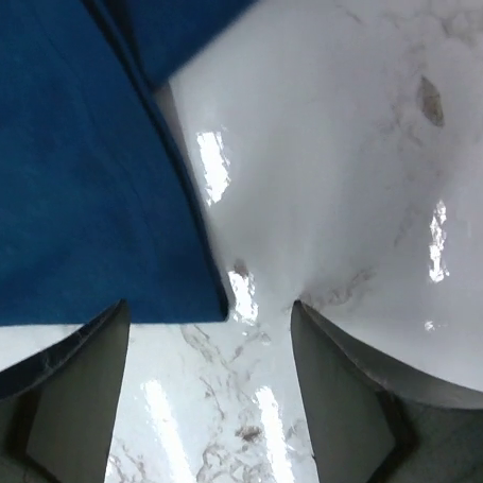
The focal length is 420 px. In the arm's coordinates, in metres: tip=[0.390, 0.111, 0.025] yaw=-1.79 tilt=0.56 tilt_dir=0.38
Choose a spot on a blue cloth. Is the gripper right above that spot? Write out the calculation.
Blue cloth: pixel (36, 201)
Spot straight below the gripper: (220, 297)
Offset right in the picture ≈ -0.077 m
Offset up in the picture ≈ 0.032 m
Picture right, in the arm's axes = (cos(yaw), sin(yaw)) = (cos(-1.79), sin(-1.79)) = (-0.217, -0.976)
Picture up, in the arm's axes = (-sin(yaw), cos(yaw)) = (0.976, -0.217)
Move = offset right × picture right + offset up × picture up = -0.077 × (-0.217, -0.976) + 0.032 × (0.976, -0.217) = (0.048, 0.068) m
New position = tip + move = (0.390, 0.111) + (0.048, 0.068) = (0.438, 0.179) m
Length of the move = √(0.048² + 0.068²) = 0.083 m
Lined up (within 0.02 m)? 0.083 ≥ 0.02, so no
